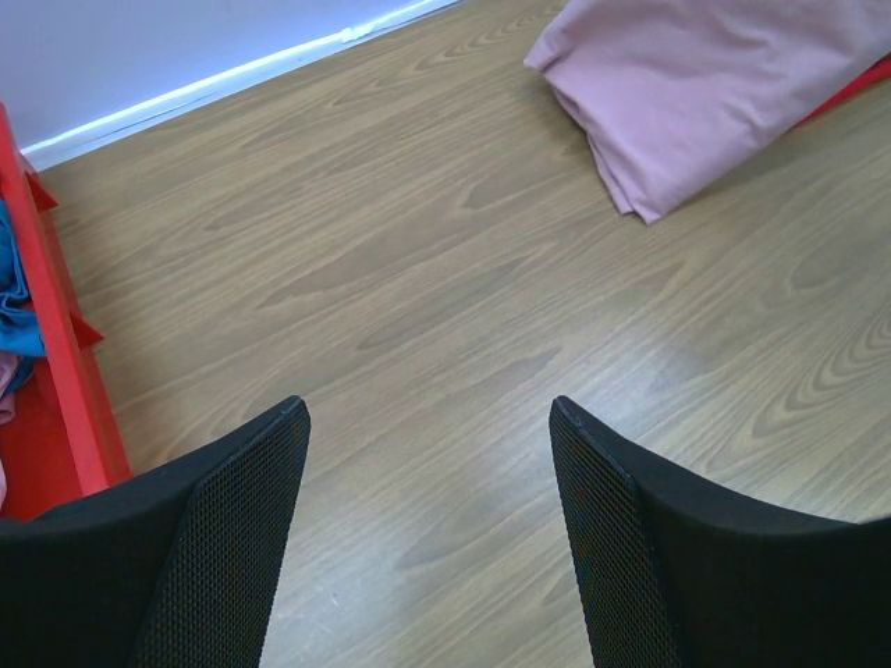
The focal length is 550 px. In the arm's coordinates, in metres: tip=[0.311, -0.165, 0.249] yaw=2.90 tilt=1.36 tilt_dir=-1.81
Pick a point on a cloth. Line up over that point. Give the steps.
Cloth: at (678, 89)
Where the gripper would land: (438, 535)
Gap right in the picture ≈ 0.198 m
Gap up in the picture ≈ 0.340 m
Picture right, in the arm's axes = (cos(yaw), sin(yaw)) = (cos(2.90), sin(2.90)) = (-0.971, 0.239)
Picture up, in the arm's axes = (-sin(yaw), cos(yaw)) = (-0.239, -0.971)
Move = gap right × picture right + gap up × picture up = 0.198 × (-0.971, 0.239) + 0.340 × (-0.239, -0.971) = (-0.274, -0.283) m
Goal = tip + move = (0.311, -0.165) + (-0.274, -0.283) = (0.037, -0.448) m
Distance to move = √((-0.274)² + (-0.283)²) = 0.394 m
Lined up already (within 0.02 m)? 0.394 ≥ 0.02, so no
